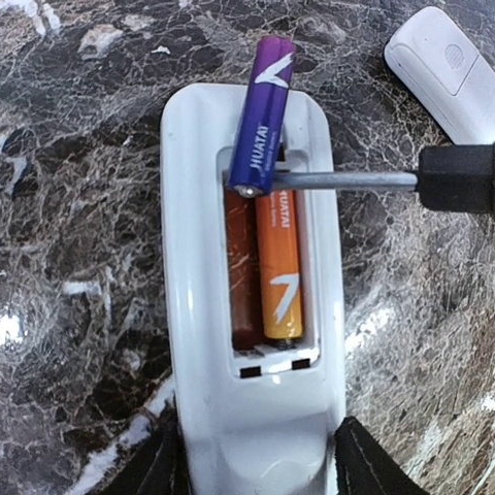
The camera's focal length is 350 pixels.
Q: Would a 4 cm advance of the TCP along its approach vector fall short of the orange battery at column 274, row 208? (Y/N)
A: N
Q: need to line up on the white remote at column 428, row 52, how much each way
I need it in cm. Answer in a sentence.
A: Relative to where the gripper currently aims, the white remote at column 428, row 52 lies 7.1 cm to the right and 11.3 cm up.
Q: Where is the purple battery at column 258, row 134 vertically relative to where my hand is pointing, in the wrist camera image in cm? Answer in a sentence.
A: The gripper's vertical error to the purple battery at column 258, row 134, expressed in its own frame, is 7.9 cm up.
Q: Looking at the image, how far left or right of the fingertips is the orange battery at column 274, row 208 in cm? Answer in a sentence.
A: To be in line with the orange battery at column 274, row 208, the fingertips should slide 0.3 cm to the right.
Q: In the picture from the camera on the wrist, what's the up/down difference between the orange battery at column 274, row 208 and the gripper's direction line in cm? Answer in a sentence.
A: In the gripper's frame, the orange battery at column 274, row 208's up/down displacement from the approach line is 6.0 cm up.
Q: Side offset from my fingertips to the purple battery at column 258, row 134 in cm? Answer in a sentence.
A: In the left-right direction, the purple battery at column 258, row 134 is displaced from the claw by 0.1 cm to the left.
